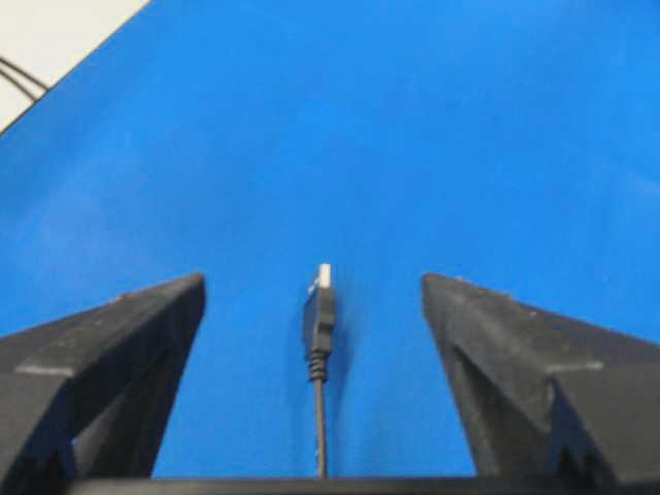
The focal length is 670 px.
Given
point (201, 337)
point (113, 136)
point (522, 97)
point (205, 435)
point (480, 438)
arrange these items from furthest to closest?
point (522, 97), point (113, 136), point (201, 337), point (205, 435), point (480, 438)

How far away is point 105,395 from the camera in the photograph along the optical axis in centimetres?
9.4

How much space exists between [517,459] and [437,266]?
181mm

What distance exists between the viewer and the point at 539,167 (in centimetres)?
33.6

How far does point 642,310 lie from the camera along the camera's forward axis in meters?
0.291

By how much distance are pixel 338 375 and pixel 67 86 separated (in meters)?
0.193

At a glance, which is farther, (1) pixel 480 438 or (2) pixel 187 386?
(2) pixel 187 386

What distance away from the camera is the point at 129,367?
10.3 cm

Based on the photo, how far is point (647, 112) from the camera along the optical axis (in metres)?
0.378

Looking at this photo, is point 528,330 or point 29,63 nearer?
point 528,330

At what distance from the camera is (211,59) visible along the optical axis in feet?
1.139

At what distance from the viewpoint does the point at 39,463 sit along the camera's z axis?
73mm

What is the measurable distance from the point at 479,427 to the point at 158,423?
60 millimetres

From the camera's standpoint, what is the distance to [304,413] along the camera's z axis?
240mm

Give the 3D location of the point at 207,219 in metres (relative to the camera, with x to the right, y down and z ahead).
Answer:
(-0.050, -0.016, 0.285)

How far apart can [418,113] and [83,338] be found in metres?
0.278

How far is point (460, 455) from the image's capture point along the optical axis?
239 mm

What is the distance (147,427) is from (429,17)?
13.52 inches

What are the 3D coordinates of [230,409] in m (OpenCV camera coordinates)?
(-0.034, 0.054, 0.236)

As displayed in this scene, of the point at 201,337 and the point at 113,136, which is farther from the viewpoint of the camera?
the point at 113,136

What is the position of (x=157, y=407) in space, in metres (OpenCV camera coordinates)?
(-0.031, 0.028, 0.125)

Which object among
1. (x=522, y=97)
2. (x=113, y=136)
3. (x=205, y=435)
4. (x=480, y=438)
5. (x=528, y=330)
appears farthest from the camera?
(x=522, y=97)

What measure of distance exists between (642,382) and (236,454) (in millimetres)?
172
